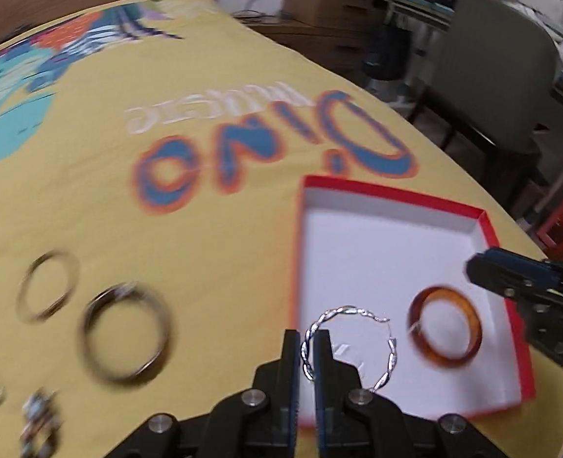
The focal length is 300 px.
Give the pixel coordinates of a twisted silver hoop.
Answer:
[351,346]

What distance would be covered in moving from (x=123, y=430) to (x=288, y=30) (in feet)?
5.490

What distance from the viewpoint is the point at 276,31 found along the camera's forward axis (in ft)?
4.323

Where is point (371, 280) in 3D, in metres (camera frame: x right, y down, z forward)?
(0.078, 0.045, 0.252)

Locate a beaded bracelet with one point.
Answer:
[37, 434]

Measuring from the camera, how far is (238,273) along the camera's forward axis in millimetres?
241

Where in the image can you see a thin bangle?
[48, 287]

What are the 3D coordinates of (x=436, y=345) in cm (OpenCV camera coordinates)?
(12.7, 9.4, 21.1)

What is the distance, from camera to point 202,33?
772mm

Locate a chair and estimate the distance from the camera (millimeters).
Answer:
(493, 71), 643 millimeters

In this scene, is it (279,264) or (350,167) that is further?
(350,167)

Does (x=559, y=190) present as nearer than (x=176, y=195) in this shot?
No

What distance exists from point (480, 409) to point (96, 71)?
2.843 ft

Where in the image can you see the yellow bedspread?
(214, 223)

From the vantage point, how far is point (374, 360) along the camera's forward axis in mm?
206

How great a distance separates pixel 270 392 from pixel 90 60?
0.885m

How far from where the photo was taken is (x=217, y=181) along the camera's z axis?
0.307 m

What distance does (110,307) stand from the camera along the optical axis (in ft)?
0.670

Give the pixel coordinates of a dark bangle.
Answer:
(126, 334)

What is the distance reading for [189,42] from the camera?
69.1 cm

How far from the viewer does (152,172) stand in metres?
0.305

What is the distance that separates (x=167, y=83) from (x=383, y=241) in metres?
0.457

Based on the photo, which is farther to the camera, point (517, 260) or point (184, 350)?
point (184, 350)
